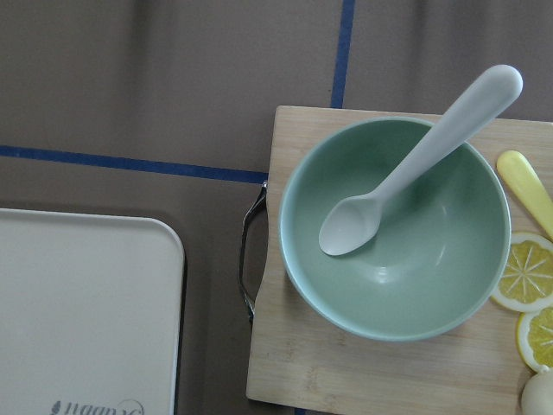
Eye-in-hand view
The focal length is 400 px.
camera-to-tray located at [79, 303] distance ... 35.7 centimetres
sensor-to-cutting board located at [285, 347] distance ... 31.7 centimetres
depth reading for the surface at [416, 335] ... 23.3 centimetres
